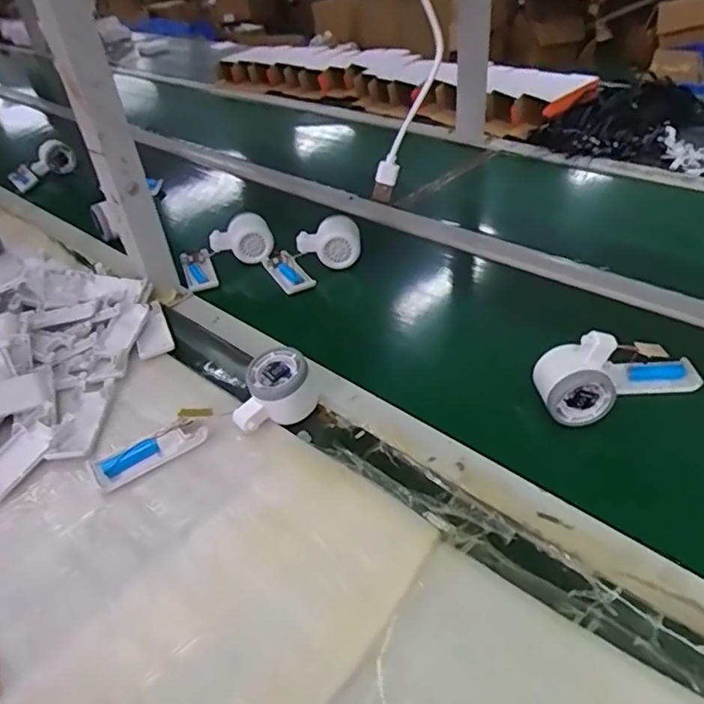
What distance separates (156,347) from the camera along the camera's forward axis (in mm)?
645

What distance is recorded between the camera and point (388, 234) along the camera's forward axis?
2.572 feet

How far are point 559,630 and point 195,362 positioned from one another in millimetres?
431

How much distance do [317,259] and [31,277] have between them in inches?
14.38

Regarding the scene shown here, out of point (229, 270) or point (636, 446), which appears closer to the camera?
point (636, 446)

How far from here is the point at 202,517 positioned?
1.547 ft

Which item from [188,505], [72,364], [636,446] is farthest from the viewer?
[72,364]

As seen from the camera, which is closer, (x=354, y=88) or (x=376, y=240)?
(x=376, y=240)

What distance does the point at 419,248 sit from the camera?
799mm

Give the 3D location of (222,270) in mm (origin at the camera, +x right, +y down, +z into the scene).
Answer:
(-177, -111, 793)

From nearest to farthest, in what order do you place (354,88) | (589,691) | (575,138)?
(589,691)
(575,138)
(354,88)

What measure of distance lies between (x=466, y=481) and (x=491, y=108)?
0.901m

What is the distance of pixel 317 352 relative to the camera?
2.777 ft

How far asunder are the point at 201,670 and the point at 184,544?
104 millimetres

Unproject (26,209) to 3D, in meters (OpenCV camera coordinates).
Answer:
(-0.573, -0.251, 1.021)

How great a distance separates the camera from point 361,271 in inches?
31.52

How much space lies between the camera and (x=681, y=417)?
0.548m

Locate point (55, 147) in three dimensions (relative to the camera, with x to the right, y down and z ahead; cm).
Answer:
(-56.5, -39.0, 110.3)

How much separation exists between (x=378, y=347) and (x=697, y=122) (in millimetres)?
784

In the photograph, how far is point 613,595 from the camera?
0.398m

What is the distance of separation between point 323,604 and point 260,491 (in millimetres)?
113

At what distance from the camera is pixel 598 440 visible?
0.557 meters

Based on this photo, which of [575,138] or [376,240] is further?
[575,138]
